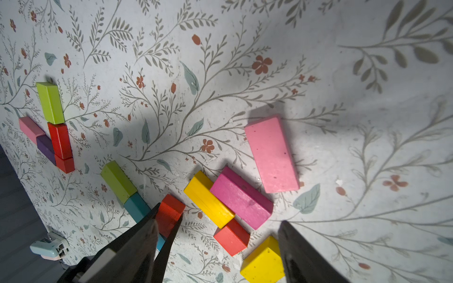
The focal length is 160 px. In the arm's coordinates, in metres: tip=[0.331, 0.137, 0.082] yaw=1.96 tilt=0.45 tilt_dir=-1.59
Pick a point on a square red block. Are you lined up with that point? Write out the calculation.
Square red block: at (232, 237)
Spot straight below the gripper: (250, 171)
Gap right in the picture ≈ -0.014 m
Gap up in the picture ≈ -0.073 m
Picture right, in the arm's axes = (cos(yaw), sin(yaw)) = (cos(1.96), sin(1.96)) = (-0.379, 0.925)
Picture up, in the arm's axes = (-sin(yaw), cos(yaw)) = (-0.925, -0.379)
Move = gap right × picture right + gap up × picture up = -0.014 × (-0.379, 0.925) + (-0.073) × (-0.925, -0.379) = (0.073, 0.015) m
Goal = tip + move = (0.331, 0.137) + (0.073, 0.015) = (0.404, 0.152) m
Length of the move = √(0.073² + 0.015²) = 0.075 m
Lined up (within 0.02 m)? 0.075 ≥ 0.02, so no
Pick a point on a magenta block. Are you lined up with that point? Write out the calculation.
Magenta block: at (232, 190)
Spot straight below the gripper: (250, 171)
Gap right in the picture ≈ -0.015 m
Gap up in the picture ≈ -0.015 m
Picture right, in the arm's axes = (cos(yaw), sin(yaw)) = (cos(1.96), sin(1.96)) = (-0.379, 0.925)
Picture up, in the arm's axes = (-sin(yaw), cos(yaw)) = (-0.925, -0.379)
Move = gap right × picture right + gap up × picture up = -0.015 × (-0.379, 0.925) + (-0.015) × (-0.925, -0.379) = (0.020, -0.008) m
Goal = tip + move = (0.331, 0.137) + (0.020, -0.008) = (0.351, 0.129) m
Length of the move = √(0.020² + (-0.008)²) = 0.022 m
Lined up (within 0.02 m)? 0.022 ≥ 0.02, so no
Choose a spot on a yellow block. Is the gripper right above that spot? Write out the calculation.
Yellow block: at (197, 192)
Spot straight below the gripper: (250, 171)
Gap right in the picture ≈ -0.056 m
Gap up in the picture ≈ -0.030 m
Picture right, in the arm's axes = (cos(yaw), sin(yaw)) = (cos(1.96), sin(1.96)) = (-0.379, 0.925)
Picture up, in the arm's axes = (-sin(yaw), cos(yaw)) = (-0.925, -0.379)
Move = gap right × picture right + gap up × picture up = -0.056 × (-0.379, 0.925) + (-0.030) × (-0.925, -0.379) = (0.049, -0.040) m
Goal = tip + move = (0.331, 0.137) + (0.049, -0.040) = (0.380, 0.097) m
Length of the move = √(0.049² + (-0.040)²) = 0.063 m
Lined up (within 0.02 m)? 0.063 ≥ 0.02, so no
